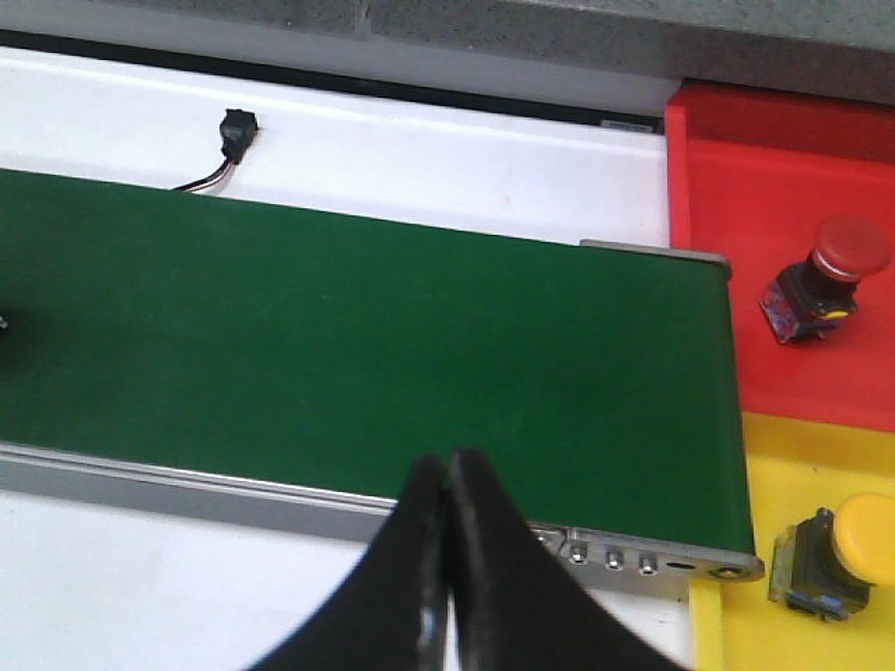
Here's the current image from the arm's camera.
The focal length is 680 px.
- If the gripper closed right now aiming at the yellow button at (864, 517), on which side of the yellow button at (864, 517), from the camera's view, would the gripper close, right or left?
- left
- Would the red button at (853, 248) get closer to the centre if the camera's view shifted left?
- no
